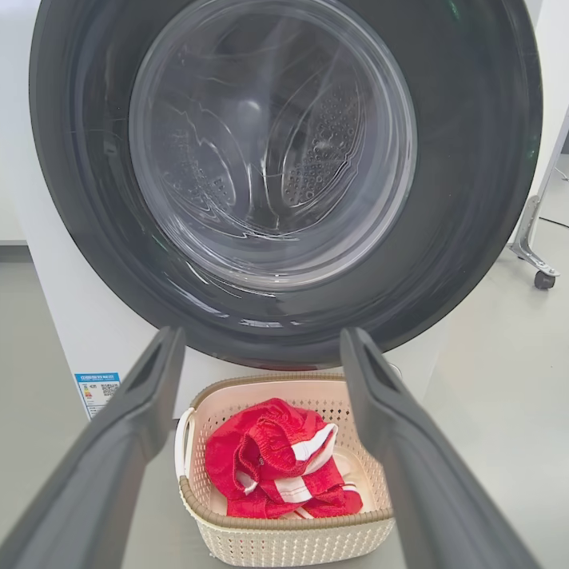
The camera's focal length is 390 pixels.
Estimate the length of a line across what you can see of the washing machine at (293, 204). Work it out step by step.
Real size ≈ 52.1 cm
Opposite edges: (16, 204), (523, 204)
Apparent size = 523 − 16 = 507 px
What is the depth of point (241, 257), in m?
0.513
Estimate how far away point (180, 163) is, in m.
0.465
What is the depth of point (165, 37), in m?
0.379
